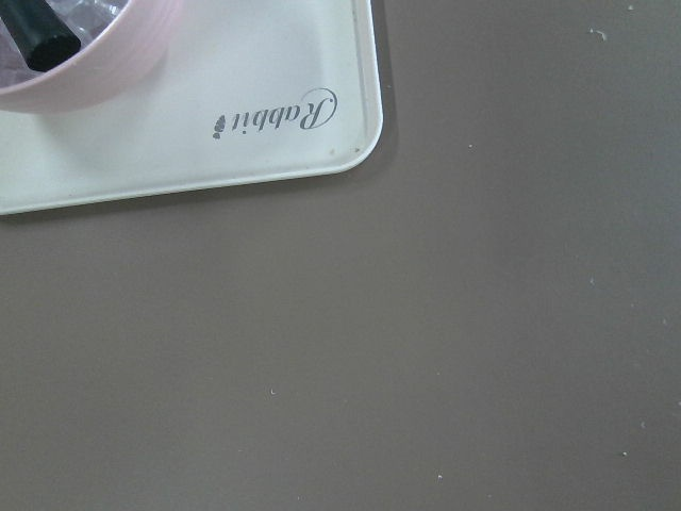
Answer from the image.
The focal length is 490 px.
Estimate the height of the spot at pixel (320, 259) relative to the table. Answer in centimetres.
0.0 cm
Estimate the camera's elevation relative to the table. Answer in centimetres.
31.7 cm
